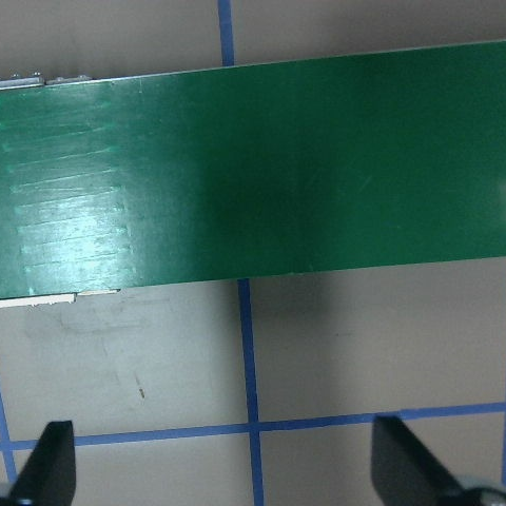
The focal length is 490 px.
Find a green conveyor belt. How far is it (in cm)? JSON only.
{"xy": [364, 160], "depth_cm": 35.2}
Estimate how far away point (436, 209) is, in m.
0.36
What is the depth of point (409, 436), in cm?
13.0
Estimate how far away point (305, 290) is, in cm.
43.7
